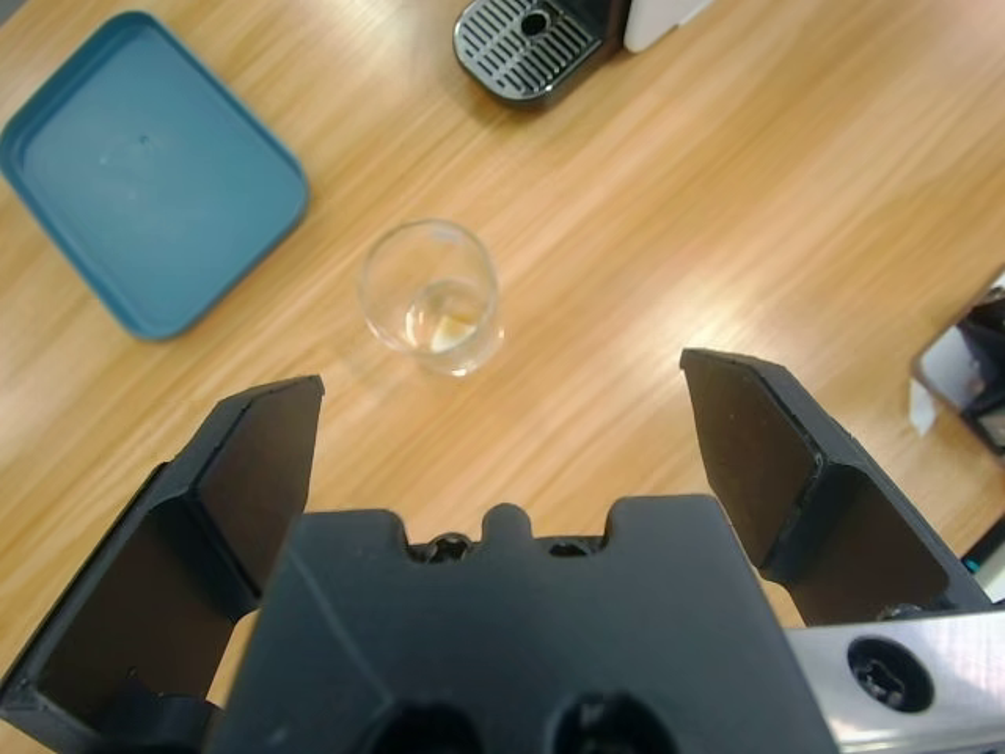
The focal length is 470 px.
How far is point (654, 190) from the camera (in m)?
0.315
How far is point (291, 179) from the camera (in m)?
0.329
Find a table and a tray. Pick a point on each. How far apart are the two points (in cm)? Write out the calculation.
Table: pixel (752, 206), depth ~ 31.0 cm
Tray: pixel (146, 168), depth ~ 33.7 cm
Difference in the image plane ~ 43.0 cm
Depth difference = 33.7 - 31.0 = 2.7 cm
Distance = sqrt(difference in the image plane**2 + depth difference**2) = sqrt(43.0**2 + 2.7**2) = 43.1 cm
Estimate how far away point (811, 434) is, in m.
0.077
